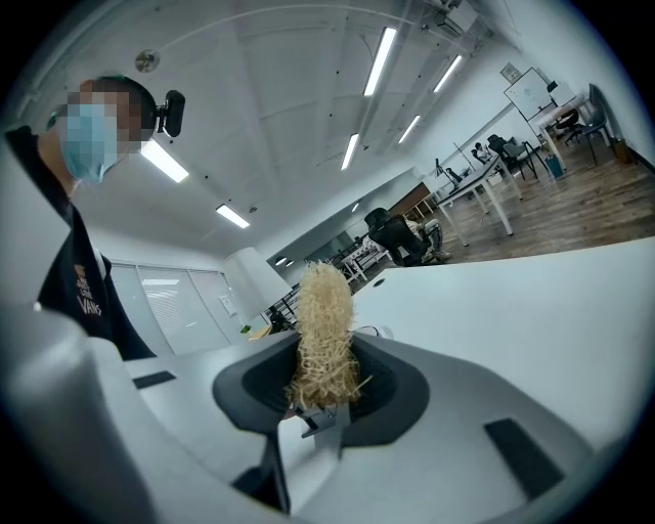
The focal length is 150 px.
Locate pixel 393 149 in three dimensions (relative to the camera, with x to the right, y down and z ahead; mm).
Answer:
(2810, -4493, 5353)

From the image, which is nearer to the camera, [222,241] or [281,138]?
[281,138]

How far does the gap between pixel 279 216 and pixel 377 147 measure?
174.07 inches

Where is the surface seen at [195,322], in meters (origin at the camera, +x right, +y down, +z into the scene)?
(-2.006, 1.004, 1.873)

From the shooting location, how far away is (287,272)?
18.658 ft

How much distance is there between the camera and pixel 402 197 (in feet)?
18.870

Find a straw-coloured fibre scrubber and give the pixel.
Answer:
[325,338]

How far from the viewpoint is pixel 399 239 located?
1.766m

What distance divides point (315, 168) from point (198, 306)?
474.0cm

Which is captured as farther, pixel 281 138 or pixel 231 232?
pixel 231 232

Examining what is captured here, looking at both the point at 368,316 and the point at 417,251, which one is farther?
the point at 417,251

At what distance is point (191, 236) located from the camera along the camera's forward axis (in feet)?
10.281

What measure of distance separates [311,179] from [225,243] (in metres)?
3.560

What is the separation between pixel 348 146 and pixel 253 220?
11.570ft

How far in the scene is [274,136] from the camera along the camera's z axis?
2744mm

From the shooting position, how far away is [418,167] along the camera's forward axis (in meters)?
5.453

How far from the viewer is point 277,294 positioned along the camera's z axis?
14.86 inches

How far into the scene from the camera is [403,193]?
573.8 centimetres
